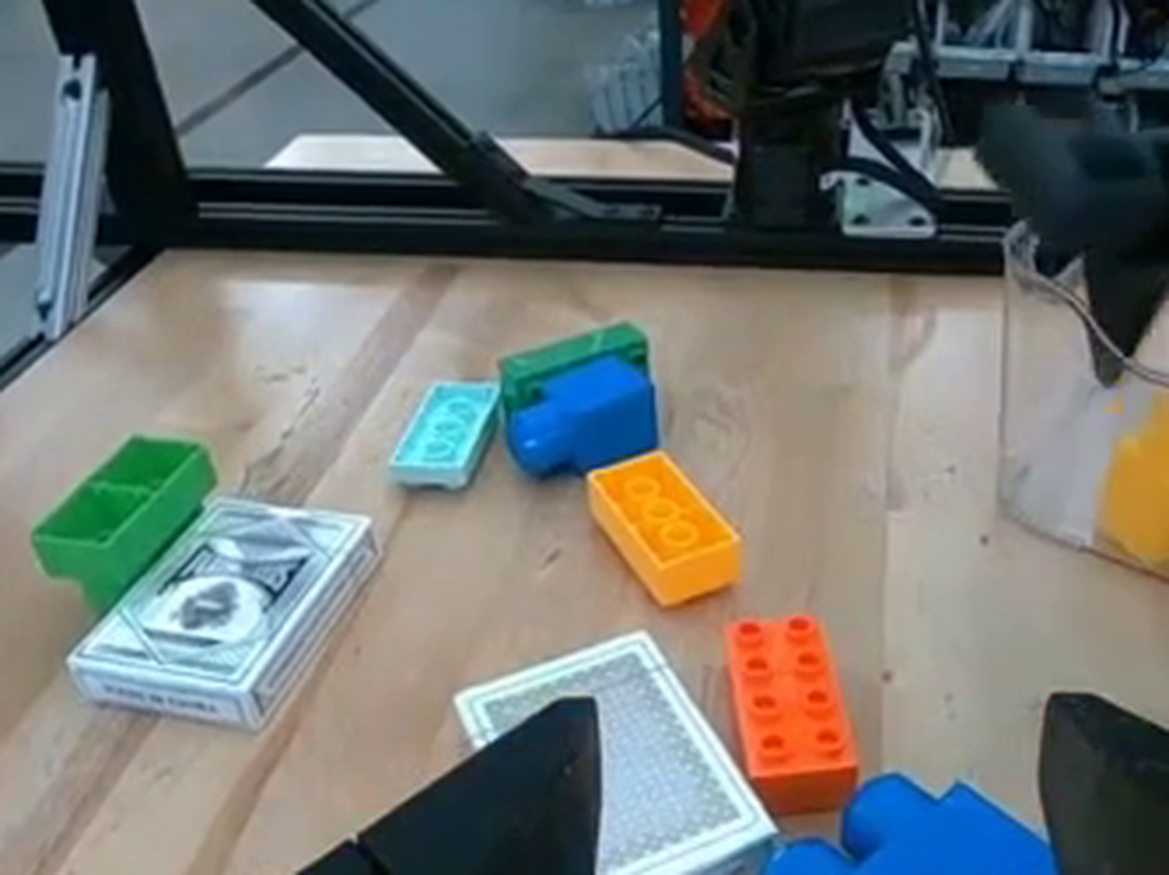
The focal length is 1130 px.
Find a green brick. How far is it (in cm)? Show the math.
Position in the image: (120, 509)
Endpoints: (59, 579), (195, 443)
Span in pixels = sqrt((195 - 59)^2 + (579 - 443)^2) = 192 px
Physical span ≈ 7.1 cm
Depth = focal length * physical span / span in pixels = 1130 * 7.1 / 192 = 41.8 cm
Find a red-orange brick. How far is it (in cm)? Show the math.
Position in the image: (796, 694)
Endpoints: (732, 728), (842, 704)
Span in pixels = sqrt((842 - 732)^2 + (728 - 704)^2) = 113 px
Physical span ≈ 3.3 cm
Depth = focal length * physical span / span in pixels = 1130 * 3.3 / 113 = 33.0 cm
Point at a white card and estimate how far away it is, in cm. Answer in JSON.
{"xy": [631, 768], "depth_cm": 32.7}
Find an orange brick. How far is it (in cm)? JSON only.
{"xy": [659, 523], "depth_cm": 40.9}
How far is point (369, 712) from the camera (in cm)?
37.1
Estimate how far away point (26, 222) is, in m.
0.652
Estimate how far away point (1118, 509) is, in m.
0.406
